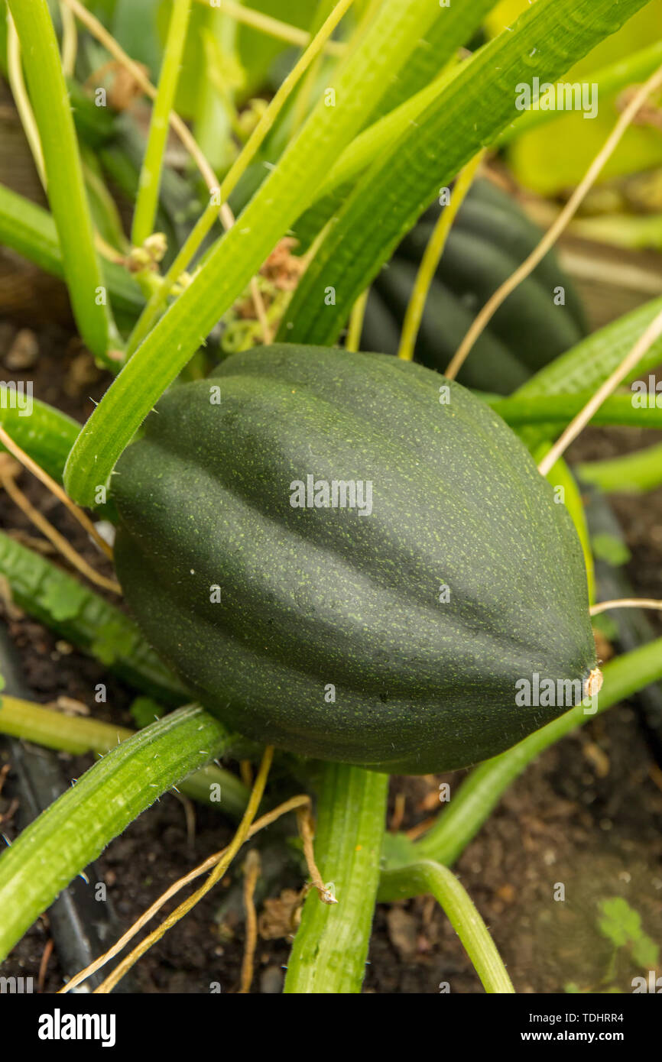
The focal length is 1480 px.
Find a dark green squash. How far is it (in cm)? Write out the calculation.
Location: (346, 571)
Edge pixels: (134, 443), (580, 689)
Size in the image = √((580 − 134)² + (689 − 443)²) = 509 px
Physical size ≈ 14.0 cm
Distance from the camera = focal length × physical size / size in the image = 1480 × 14.0 / 509 = 40.7 cm
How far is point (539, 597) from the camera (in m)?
0.395
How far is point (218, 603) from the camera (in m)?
0.414
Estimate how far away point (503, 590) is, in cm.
39.2
